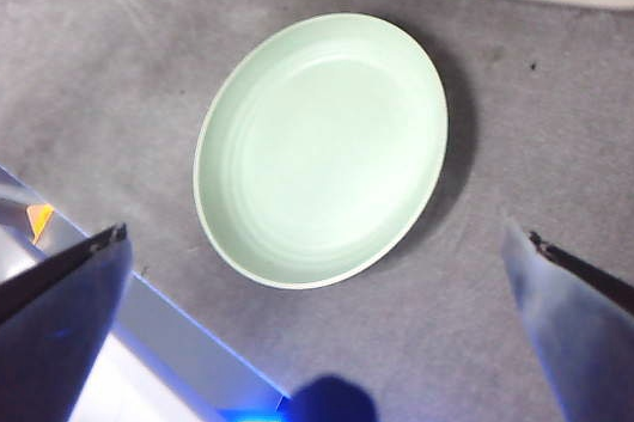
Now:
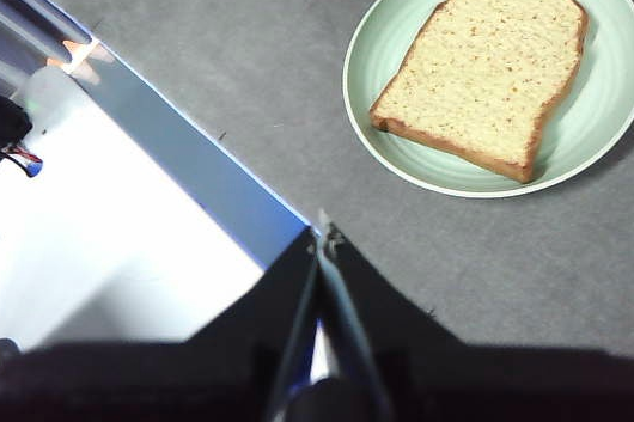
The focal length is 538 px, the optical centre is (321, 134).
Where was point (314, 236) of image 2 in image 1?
on the gripper
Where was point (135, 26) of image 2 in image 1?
[56, 167]
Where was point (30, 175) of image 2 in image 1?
out of view
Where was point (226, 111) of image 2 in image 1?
[145, 243]
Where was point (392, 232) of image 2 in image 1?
[314, 351]
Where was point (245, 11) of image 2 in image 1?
[150, 130]
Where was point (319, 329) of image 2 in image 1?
on the gripper
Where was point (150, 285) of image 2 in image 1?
out of view
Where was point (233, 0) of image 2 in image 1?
[138, 121]
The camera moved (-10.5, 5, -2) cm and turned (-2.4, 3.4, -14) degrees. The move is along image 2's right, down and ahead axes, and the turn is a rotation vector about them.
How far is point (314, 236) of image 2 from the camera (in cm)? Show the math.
Match in image 1: it moves with the camera, so can't triangulate
Depth by eye ~ 12.1 cm
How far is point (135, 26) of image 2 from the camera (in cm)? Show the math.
Match in image 1: (56, 167)
Lens distortion: small
Corrected for the turn = (56, 167) rotated by (2.4, -3.4, 14) degrees = (18, 74)
Disparity in x = 18 - 135 = -117 px
Pixels from centre = 18 - 321 = -303 px
Depth = (focal length * move right - pixels from centre * move ahead) / disparity = (538 * (-10.5) - (-303) * (-2)) / (-117) = (-5649 - 606) / (-117) = -6255 / (-117) = 53.5 cm
